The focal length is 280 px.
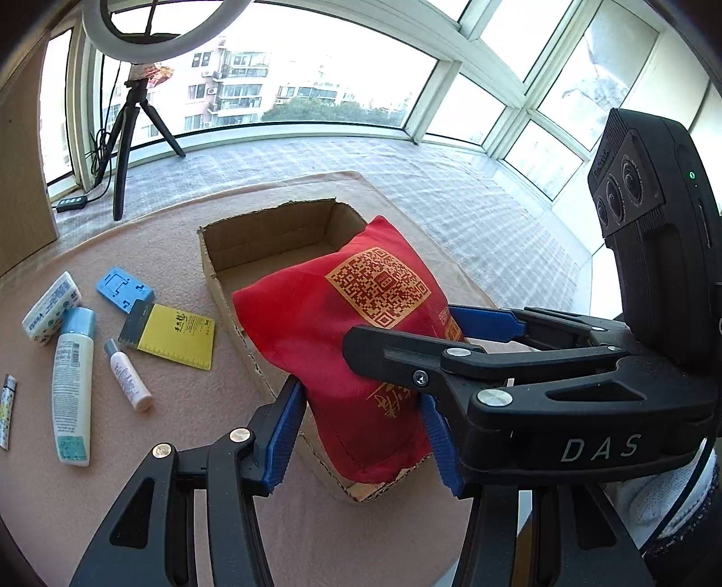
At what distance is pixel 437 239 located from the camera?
0.456 metres

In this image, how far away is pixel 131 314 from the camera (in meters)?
0.196

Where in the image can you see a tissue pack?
[52, 307]

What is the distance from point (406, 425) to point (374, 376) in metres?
0.031

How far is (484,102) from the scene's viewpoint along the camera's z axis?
2.907 feet

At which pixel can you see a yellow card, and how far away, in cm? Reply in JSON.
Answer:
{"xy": [176, 337], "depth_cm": 20.9}

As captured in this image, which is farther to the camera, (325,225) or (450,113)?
(450,113)

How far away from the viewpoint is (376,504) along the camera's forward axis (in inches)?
7.50

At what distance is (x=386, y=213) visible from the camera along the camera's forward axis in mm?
442

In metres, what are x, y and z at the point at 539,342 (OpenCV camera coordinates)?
(0.089, 0.018, 0.119)

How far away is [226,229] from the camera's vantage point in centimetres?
23.4

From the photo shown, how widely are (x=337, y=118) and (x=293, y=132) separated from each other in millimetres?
161

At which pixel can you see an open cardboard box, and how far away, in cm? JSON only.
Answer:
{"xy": [271, 235], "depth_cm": 28.0}

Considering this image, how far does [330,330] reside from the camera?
0.103 m

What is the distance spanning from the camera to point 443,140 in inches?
36.28

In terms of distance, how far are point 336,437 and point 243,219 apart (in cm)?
22.1

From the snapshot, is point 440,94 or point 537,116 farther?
point 537,116

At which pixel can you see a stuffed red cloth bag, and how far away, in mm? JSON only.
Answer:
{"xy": [343, 325], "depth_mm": 103}

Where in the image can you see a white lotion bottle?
(72, 384)

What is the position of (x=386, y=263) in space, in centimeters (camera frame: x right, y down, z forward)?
(1.0, -1.9, 11.5)

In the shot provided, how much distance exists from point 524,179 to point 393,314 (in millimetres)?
1508

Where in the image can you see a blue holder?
(122, 289)

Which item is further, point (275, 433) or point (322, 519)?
point (322, 519)
